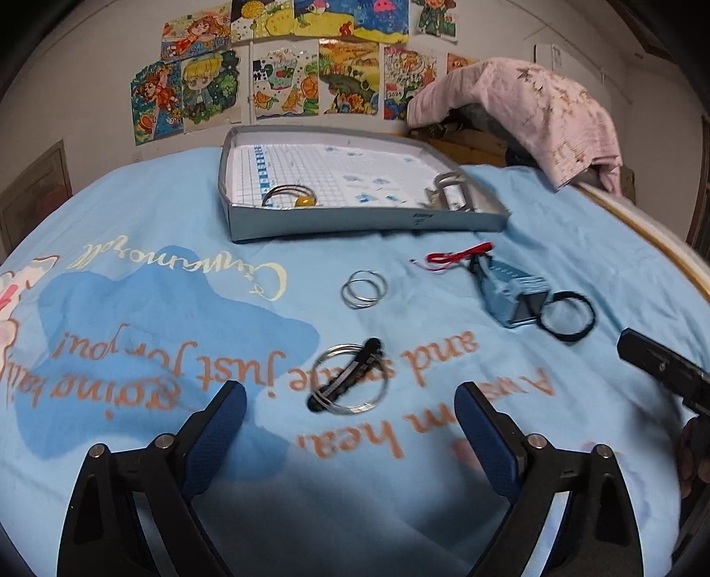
Seen from the camera, of point (x=259, y=351) and point (x=291, y=278) the further one is point (x=291, y=278).
The depth gap between point (x=276, y=215) and the farther point (x=228, y=167) is five centimetres.
Comparing point (x=480, y=457) with point (x=435, y=173), the object at greater depth is point (x=435, y=173).
Point (x=291, y=278) lies at a distance from point (x=319, y=361) of about seven centimetres.
The camera is separated from point (x=319, y=361) by sixteen centimetres.
